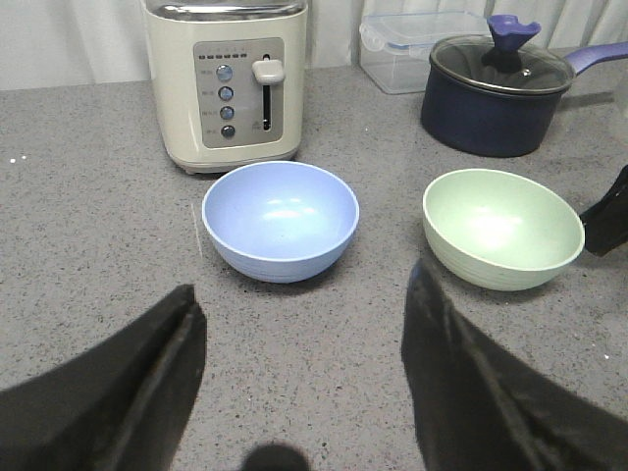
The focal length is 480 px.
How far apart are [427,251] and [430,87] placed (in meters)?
0.247

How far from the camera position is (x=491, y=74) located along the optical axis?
1.836ft

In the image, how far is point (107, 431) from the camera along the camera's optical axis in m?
0.071

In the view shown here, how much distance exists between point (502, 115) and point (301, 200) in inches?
10.34

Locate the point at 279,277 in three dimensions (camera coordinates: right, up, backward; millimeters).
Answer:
(-28, -49, -382)

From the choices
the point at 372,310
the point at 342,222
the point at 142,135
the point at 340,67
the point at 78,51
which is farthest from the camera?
the point at 340,67

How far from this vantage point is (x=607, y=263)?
462 mm

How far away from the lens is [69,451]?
62mm

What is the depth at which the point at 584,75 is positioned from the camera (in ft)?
2.617

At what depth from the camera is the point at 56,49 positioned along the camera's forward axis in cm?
64.1

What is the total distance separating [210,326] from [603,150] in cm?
53.6

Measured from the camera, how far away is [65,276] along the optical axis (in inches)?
16.21

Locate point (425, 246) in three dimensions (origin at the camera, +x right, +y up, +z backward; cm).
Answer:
(10.7, -3.0, -46.7)

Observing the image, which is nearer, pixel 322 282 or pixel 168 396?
pixel 168 396

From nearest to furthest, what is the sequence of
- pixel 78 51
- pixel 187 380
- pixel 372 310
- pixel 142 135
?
pixel 187 380 < pixel 372 310 < pixel 142 135 < pixel 78 51

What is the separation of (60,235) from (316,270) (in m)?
0.245

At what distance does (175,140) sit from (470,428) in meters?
0.459

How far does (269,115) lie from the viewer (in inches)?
19.25

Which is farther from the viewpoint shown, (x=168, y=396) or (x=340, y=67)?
(x=340, y=67)

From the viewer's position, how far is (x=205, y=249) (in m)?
0.446

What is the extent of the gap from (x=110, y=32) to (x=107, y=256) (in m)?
0.367

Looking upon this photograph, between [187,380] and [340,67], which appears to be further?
[340,67]

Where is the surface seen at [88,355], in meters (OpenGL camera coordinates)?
(-0.037, -0.023, -0.080)
